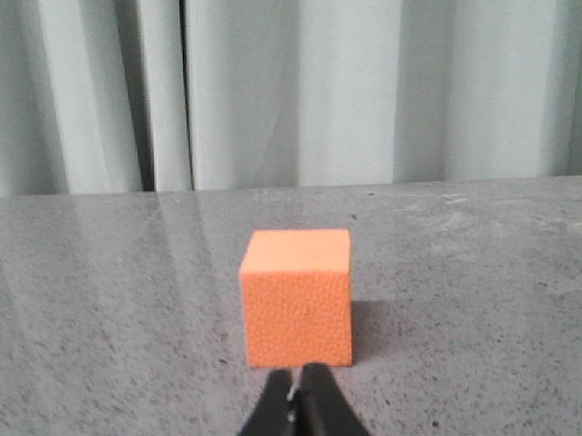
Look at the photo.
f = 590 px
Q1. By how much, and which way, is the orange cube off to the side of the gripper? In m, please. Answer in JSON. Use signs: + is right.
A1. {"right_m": -0.005}

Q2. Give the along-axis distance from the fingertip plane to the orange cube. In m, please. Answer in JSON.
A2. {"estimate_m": 0.190}

